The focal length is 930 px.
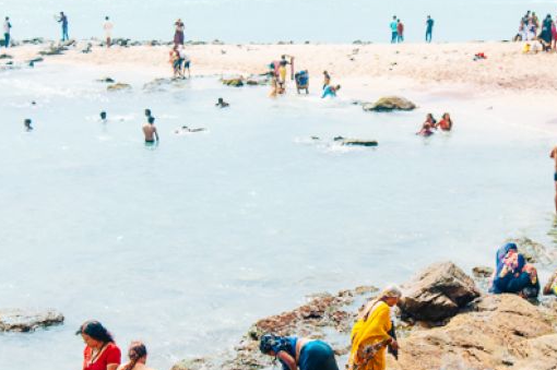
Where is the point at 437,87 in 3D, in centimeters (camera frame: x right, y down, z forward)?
(636, -389, 3717)

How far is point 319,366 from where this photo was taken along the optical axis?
9.83 meters

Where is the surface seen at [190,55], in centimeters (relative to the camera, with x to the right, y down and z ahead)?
(-466, -693, 5070)

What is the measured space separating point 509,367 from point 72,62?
142ft

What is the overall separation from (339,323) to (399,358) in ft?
6.76

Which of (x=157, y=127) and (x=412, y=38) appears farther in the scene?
(x=412, y=38)

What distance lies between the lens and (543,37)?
1514 inches

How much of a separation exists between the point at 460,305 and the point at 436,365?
1.93 meters

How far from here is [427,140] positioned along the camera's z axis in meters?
28.9

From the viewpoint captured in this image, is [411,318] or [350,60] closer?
[411,318]

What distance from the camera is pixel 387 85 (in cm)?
3870

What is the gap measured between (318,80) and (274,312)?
2676 centimetres

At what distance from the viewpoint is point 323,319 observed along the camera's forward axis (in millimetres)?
14273

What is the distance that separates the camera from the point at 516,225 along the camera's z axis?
63.2 feet

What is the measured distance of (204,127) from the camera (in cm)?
3302

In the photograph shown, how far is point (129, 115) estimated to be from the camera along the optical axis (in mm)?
36327

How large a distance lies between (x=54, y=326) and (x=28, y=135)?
19.2 metres

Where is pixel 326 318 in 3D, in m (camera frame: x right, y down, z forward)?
(0.73, 2.05, 14.30)

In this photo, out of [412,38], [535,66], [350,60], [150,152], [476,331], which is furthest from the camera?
[412,38]

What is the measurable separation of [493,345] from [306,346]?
3.48m

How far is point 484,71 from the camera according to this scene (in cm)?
3743

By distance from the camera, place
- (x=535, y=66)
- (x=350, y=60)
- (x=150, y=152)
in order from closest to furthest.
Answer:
(x=150, y=152), (x=535, y=66), (x=350, y=60)

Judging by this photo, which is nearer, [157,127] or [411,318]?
[411,318]
